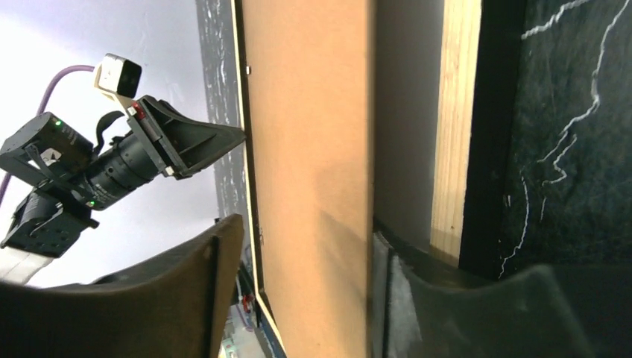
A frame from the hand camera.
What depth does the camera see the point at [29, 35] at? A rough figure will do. 67 cm
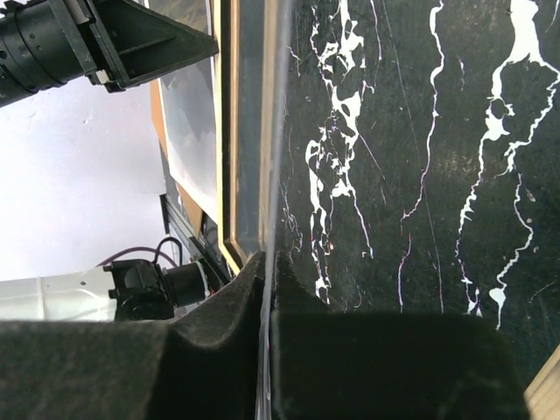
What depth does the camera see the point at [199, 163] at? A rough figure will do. 52 cm
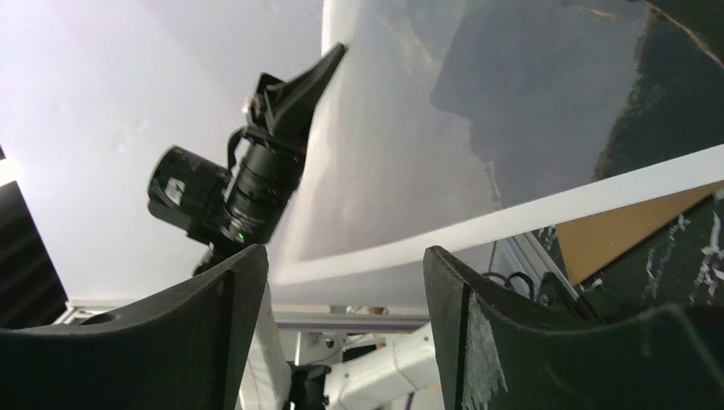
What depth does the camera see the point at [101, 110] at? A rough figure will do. 64 cm
